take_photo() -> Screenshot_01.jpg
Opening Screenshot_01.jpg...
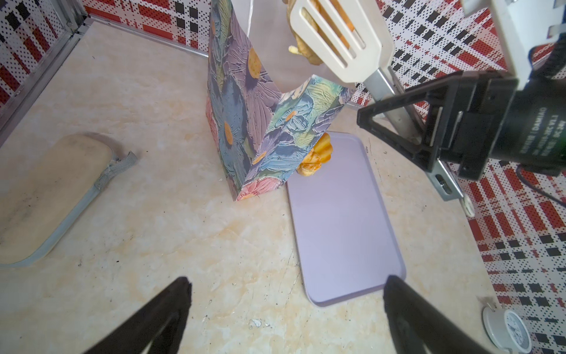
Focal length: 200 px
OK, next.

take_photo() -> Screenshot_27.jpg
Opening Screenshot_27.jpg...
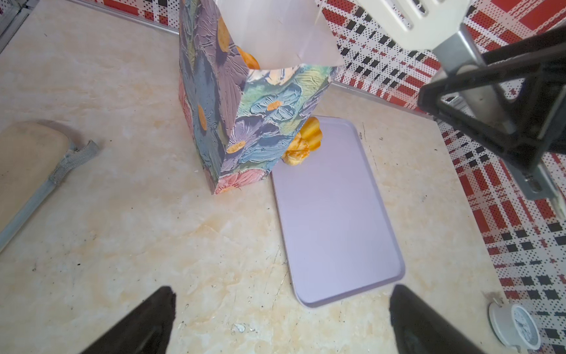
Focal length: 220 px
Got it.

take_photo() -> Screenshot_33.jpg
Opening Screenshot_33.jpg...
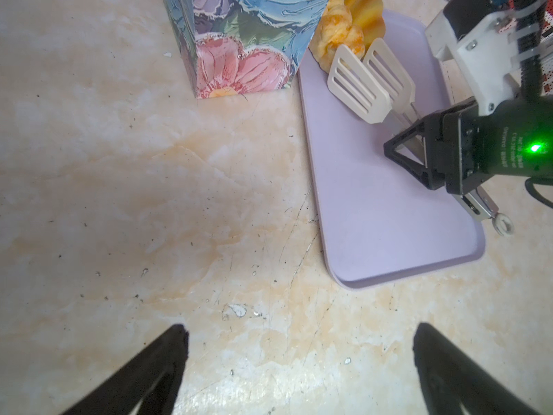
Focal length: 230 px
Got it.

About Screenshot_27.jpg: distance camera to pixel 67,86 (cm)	38
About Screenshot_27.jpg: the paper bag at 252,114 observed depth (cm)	23
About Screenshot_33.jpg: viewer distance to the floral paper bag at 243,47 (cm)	21
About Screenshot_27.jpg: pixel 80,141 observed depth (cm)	35
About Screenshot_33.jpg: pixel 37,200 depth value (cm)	20
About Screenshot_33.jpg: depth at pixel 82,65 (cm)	23
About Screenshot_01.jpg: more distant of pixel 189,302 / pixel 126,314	pixel 126,314
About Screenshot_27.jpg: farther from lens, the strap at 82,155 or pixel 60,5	pixel 60,5
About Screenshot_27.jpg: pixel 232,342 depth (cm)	32
